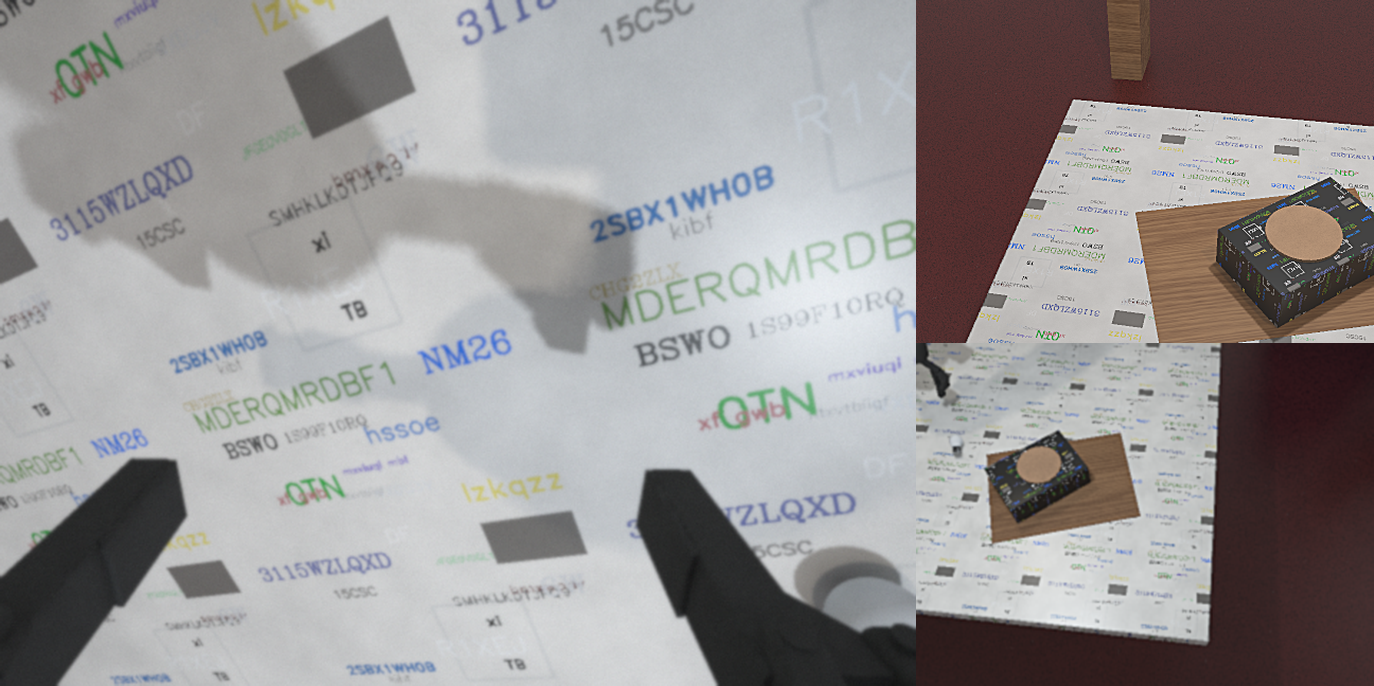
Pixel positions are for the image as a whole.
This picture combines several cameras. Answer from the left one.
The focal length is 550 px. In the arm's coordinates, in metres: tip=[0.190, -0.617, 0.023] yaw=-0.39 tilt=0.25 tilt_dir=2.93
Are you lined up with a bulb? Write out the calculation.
Bulb: pixel (870, 603)
Where the gripper would land: (479, 361)
Offset right in the image ≈ 0.120 m
Offset up in the image ≈ -0.051 m
Image right, in the arm's axes = (cos(yaw), sin(yaw)) = (cos(-0.39), sin(-0.39)) = (0.925, -0.380)
Image up, in the arm's axes = (-sin(yaw), cos(yaw)) = (0.380, 0.925)
Move = offset right × image right + offset up × image up = 0.120 × (0.925, -0.380) + (-0.051) × (0.380, 0.925) = (0.092, -0.093) m
Goal = tip + move = (0.190, -0.617) + (0.092, -0.093) = (0.282, -0.710) m
Distance to move = √(0.092² + (-0.093)²) = 0.131 m
Lined up (within 0.02 m)? 0.131 ≥ 0.02, so no
